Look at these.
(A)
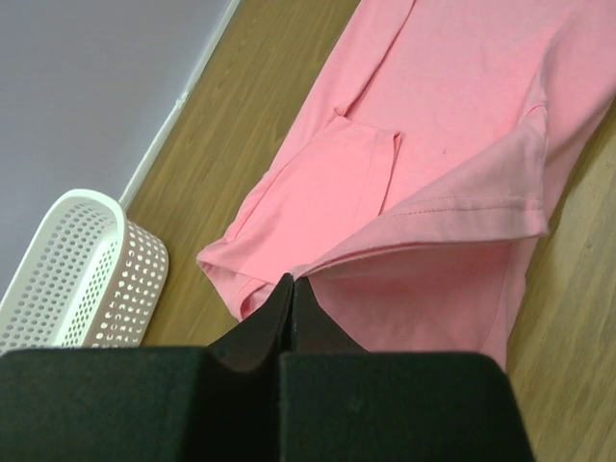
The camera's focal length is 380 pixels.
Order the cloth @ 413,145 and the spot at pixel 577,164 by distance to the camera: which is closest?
the spot at pixel 577,164
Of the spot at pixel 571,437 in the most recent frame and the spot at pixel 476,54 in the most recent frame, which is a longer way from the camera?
the spot at pixel 476,54 in the most recent frame
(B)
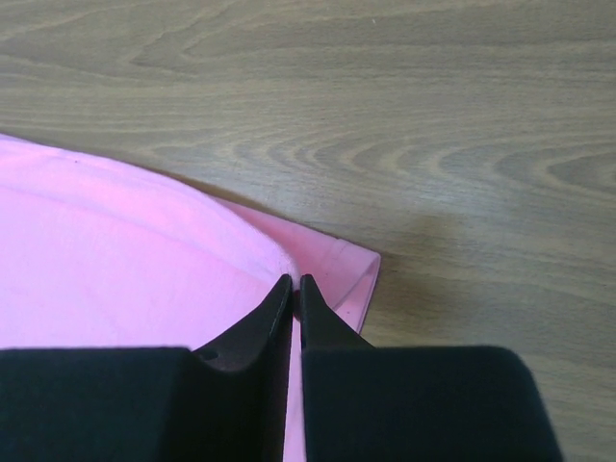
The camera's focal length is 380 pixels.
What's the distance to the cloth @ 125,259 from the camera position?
9.9 in
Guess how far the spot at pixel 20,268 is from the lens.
10.9 in
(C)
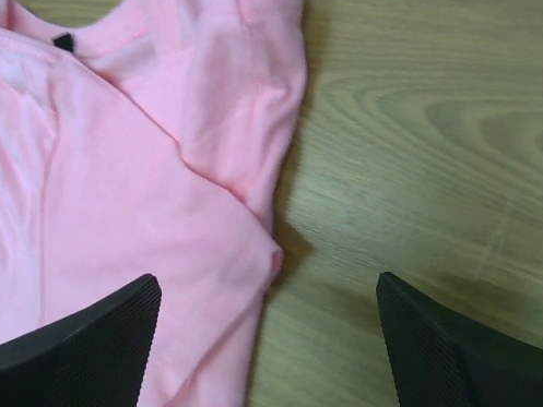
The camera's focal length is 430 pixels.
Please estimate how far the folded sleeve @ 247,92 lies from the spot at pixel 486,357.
6.1 in
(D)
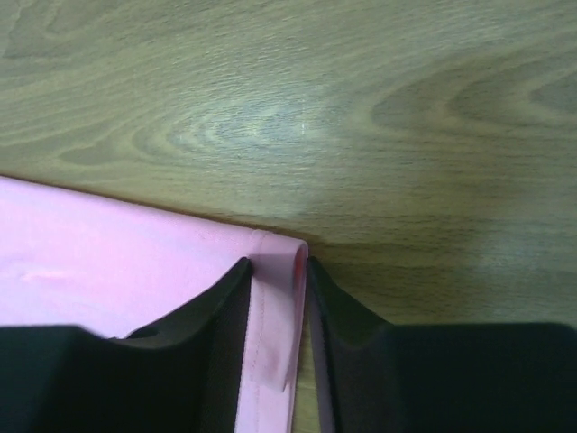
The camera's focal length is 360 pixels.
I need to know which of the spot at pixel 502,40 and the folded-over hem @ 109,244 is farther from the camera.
the folded-over hem @ 109,244
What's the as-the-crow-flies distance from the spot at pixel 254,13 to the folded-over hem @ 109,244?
5.4 in
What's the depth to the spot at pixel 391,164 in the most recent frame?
5.2 in
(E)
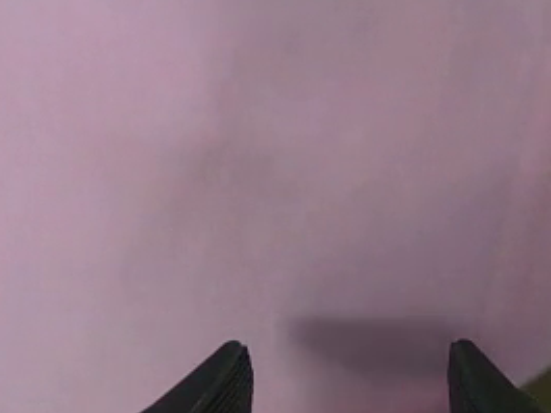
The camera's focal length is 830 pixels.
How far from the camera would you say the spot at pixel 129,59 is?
6.4 in
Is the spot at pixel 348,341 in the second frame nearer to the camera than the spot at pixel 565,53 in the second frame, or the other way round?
the spot at pixel 348,341 in the second frame
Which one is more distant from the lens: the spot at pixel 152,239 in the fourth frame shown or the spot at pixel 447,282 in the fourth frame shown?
the spot at pixel 152,239 in the fourth frame shown
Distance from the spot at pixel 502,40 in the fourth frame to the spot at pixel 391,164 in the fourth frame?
2.0 in
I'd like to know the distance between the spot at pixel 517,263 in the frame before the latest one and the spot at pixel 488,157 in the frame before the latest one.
1.5 in
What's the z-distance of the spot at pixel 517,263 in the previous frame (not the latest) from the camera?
4.8 in
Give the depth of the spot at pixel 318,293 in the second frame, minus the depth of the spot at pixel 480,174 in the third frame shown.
-1.5 in
